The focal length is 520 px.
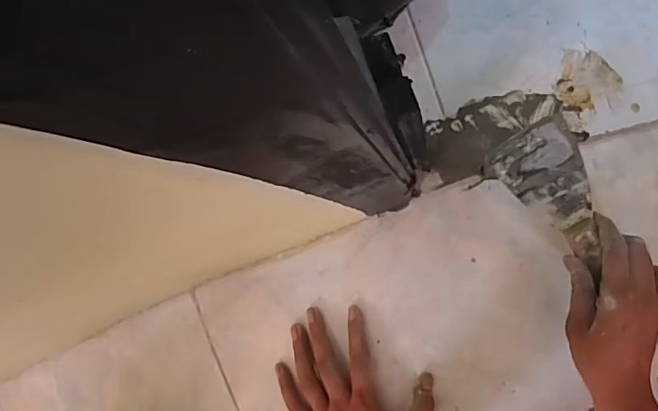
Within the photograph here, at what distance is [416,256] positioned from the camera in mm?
495

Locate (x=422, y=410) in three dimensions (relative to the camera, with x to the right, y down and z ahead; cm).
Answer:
(8.5, 19.6, 46.2)

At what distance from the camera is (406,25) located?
0.493 m

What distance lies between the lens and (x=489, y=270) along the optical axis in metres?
0.480

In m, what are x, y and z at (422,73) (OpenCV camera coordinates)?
(0.086, -0.130, 0.491)

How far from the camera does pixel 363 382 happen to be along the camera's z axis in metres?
0.474

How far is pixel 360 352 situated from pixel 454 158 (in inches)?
8.13

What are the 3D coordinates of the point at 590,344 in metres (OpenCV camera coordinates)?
(0.209, 0.111, 0.366)

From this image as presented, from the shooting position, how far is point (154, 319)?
545mm

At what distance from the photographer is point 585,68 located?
1.492 feet

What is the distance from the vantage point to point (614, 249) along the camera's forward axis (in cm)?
36.9

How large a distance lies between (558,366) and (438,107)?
286 millimetres

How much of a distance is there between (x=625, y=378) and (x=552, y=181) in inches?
6.95

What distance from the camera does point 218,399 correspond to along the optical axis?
1.736 ft

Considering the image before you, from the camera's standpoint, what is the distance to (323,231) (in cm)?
51.4
